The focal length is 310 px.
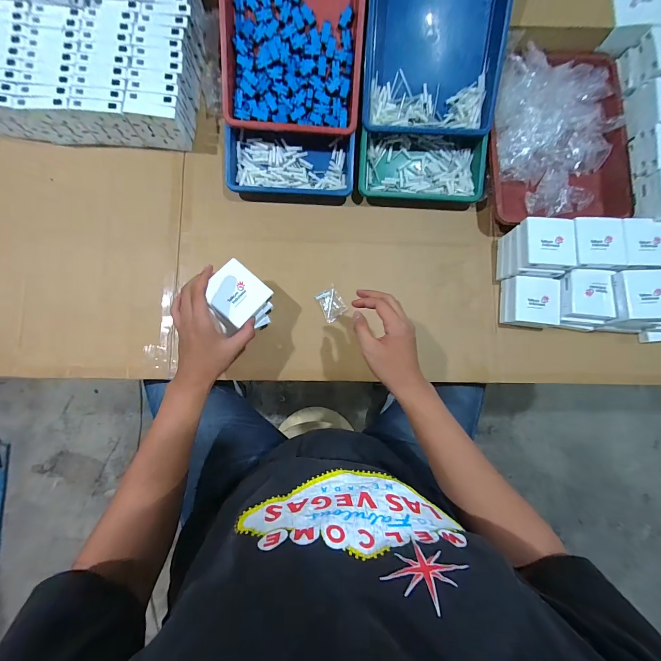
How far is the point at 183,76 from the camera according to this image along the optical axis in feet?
1.839

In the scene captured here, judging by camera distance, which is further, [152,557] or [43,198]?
[43,198]

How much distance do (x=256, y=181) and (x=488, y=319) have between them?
1.736ft

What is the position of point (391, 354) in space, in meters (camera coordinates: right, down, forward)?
(0.084, 0.032, 0.422)

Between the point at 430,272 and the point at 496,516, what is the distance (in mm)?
441

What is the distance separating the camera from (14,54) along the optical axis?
1.782 ft

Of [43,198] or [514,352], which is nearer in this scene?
[43,198]

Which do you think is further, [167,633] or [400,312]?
[400,312]

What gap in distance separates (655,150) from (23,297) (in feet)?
3.773

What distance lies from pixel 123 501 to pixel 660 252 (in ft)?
2.928

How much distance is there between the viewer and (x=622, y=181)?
2.018 feet

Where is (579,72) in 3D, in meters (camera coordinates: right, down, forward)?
(0.501, -0.519, 0.620)

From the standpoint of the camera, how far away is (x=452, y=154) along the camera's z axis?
2.004 feet

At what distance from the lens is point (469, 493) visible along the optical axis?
377 mm

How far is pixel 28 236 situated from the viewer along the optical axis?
0.568 metres

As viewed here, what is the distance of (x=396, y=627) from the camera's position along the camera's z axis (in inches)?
7.64

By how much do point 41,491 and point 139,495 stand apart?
1.271 metres

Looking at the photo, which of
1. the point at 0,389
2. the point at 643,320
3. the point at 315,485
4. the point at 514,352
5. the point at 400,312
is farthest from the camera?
the point at 0,389

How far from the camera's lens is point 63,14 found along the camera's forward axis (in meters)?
0.550

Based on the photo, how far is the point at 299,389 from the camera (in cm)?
128.4

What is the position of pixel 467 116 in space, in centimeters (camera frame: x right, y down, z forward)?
(25.7, -40.0, 57.7)

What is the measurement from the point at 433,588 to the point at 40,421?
1.596 m

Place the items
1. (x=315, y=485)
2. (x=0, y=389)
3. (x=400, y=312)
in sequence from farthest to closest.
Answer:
(x=0, y=389) → (x=400, y=312) → (x=315, y=485)
